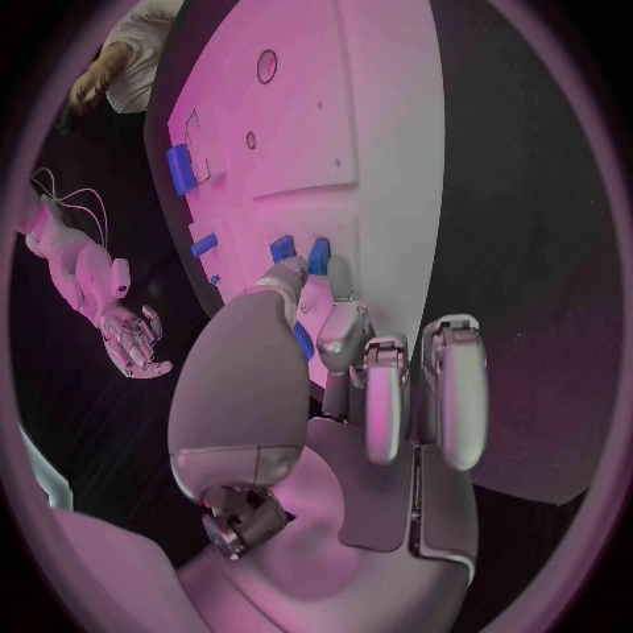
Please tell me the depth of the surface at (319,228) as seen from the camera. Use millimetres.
125
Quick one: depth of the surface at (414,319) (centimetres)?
12.7
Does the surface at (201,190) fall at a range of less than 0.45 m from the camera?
yes
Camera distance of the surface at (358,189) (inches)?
4.0
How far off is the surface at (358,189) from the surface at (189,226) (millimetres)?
324
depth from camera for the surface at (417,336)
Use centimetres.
13.4
